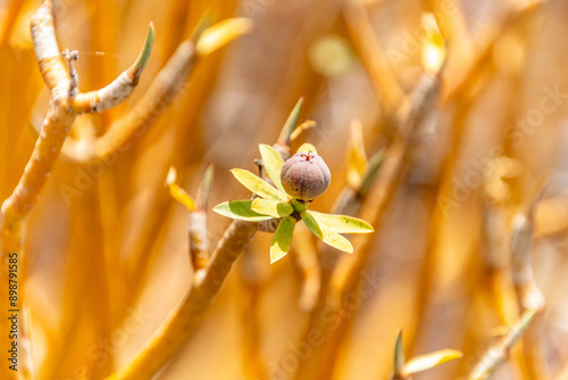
1. how far away is the green leaf seen at x=342, y=223 from the camera in this shot
Round it. Answer in a sentence.
The camera is 17 centimeters from the green leaf seen at x=342, y=223.
2. how far away is the bare twig seen at x=200, y=225 from the camera in this shot
Round it. Answer in a sentence.
The camera is 20 centimeters from the bare twig seen at x=200, y=225.
3. how far away is the round seed pod from the camera in this shot
Round it. Answer in a sentence.
The camera is 16 centimeters from the round seed pod.
4. What size is the bare twig seen at x=200, y=225 along its longest edge? Round it. Tell me briefly.
2 centimeters.
